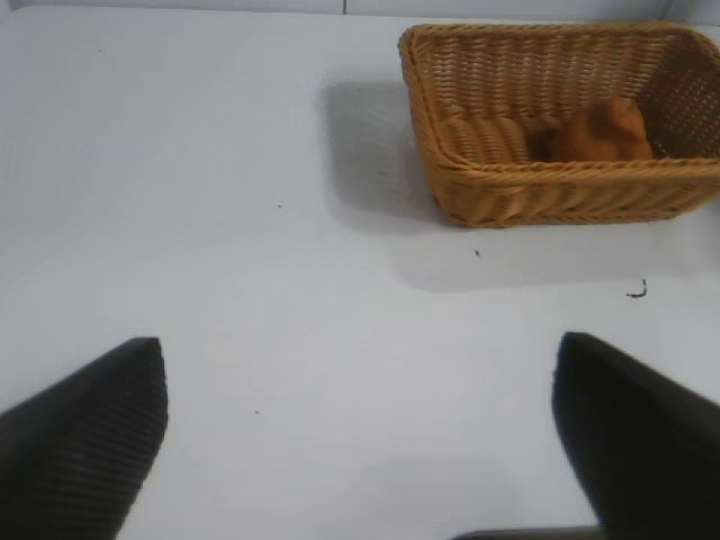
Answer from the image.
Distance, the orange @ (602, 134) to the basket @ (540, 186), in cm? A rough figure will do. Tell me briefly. The 3D distance between the orange @ (602, 134) and the basket @ (540, 186) comes to 10cm.
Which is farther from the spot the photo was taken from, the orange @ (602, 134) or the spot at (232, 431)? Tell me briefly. Of the two, the orange @ (602, 134) and the spot at (232, 431), the farther is the orange @ (602, 134).
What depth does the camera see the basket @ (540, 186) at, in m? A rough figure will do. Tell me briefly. The distance between the lens and the basket @ (540, 186) is 0.38m.
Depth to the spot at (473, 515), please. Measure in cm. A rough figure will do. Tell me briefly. Looking through the camera, the spot at (473, 515) is about 32cm away.
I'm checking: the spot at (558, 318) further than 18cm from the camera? Yes
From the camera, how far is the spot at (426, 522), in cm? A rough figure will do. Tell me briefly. Seen from the camera, the spot at (426, 522) lies at a depth of 31cm.
